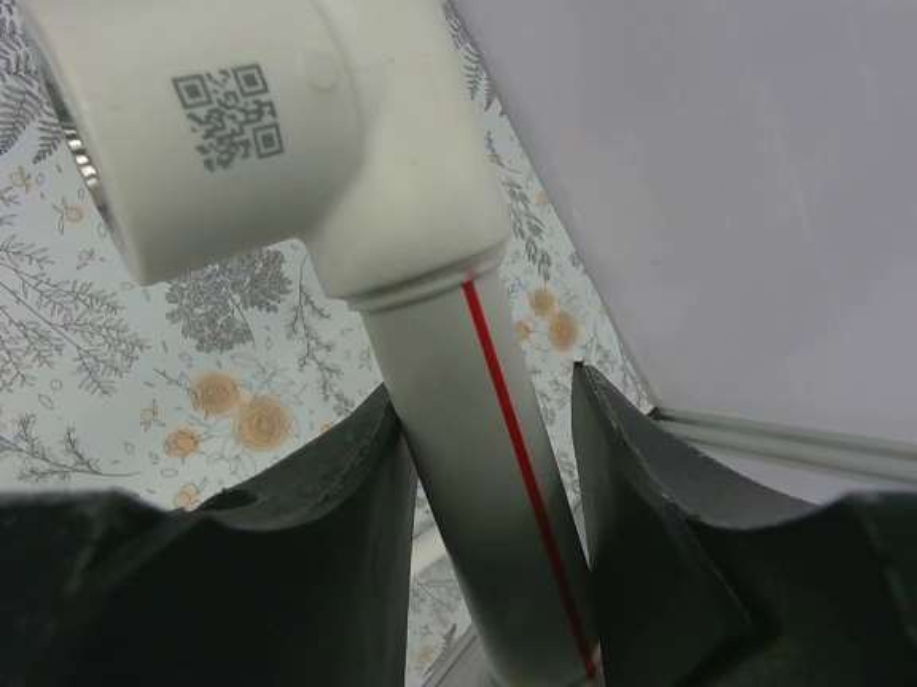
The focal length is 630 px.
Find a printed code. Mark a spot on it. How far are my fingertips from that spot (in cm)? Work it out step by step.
Where the fingertips would meet: at (497, 381), depth ~ 14.9 cm
Printed code: at (228, 105), depth ~ 7.4 cm
Forward = object depth - fingertip depth = 7.4 - 14.9 = -7.5 cm
Right of the fingertips ~ -3.1 cm
Down from the fingertips ~ -4.2 cm
Total distance = sqrt(forward**2 + right**2 + down**2) = sqrt((-7.5)**2 + (-3.1)**2 + (-4.2)**2) = 9.1 cm
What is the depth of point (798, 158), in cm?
45.0
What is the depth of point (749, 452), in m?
0.648
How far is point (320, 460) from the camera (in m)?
0.090
